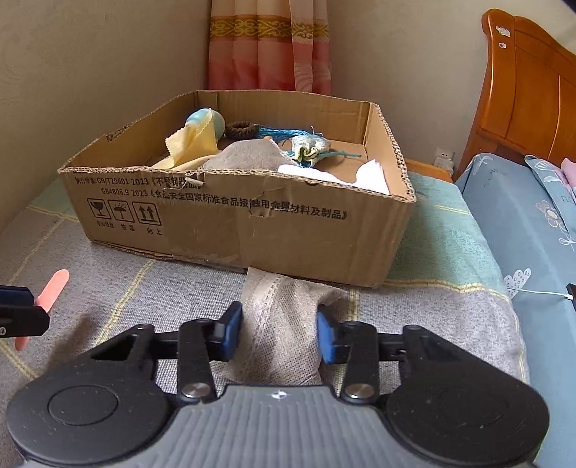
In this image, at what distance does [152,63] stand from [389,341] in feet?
2.065

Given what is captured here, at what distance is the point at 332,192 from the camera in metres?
0.138

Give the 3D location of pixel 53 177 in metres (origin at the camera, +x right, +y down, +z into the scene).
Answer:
(-0.350, -0.091, 0.298)

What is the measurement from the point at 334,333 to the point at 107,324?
15.0 centimetres

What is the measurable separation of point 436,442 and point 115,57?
0.581 m

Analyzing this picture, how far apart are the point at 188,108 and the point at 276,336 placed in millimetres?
328

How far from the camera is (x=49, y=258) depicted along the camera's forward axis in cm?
18.8

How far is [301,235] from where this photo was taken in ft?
0.520

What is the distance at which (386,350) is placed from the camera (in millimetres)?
87

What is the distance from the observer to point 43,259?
18.5 cm

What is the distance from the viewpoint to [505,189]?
610 millimetres

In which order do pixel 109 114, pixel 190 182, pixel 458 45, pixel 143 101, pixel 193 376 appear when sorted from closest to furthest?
pixel 193 376 < pixel 190 182 < pixel 109 114 < pixel 143 101 < pixel 458 45

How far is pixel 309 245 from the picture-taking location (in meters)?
0.163

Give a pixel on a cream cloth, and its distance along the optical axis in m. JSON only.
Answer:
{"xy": [191, 143], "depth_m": 0.260}

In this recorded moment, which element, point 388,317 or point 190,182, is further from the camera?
point 388,317

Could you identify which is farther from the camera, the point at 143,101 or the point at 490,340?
the point at 143,101

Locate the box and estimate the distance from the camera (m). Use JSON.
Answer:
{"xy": [250, 228], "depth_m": 0.162}

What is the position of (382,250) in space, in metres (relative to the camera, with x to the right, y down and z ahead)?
(0.055, 0.009, 0.155)

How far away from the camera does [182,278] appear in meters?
0.185

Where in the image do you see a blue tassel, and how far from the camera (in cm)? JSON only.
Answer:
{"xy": [284, 133], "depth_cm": 35.2}

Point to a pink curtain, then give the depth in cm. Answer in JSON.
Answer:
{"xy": [270, 39], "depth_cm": 59.1}

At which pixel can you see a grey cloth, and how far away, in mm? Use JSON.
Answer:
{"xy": [281, 325], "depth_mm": 131}

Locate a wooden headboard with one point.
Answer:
(530,83)
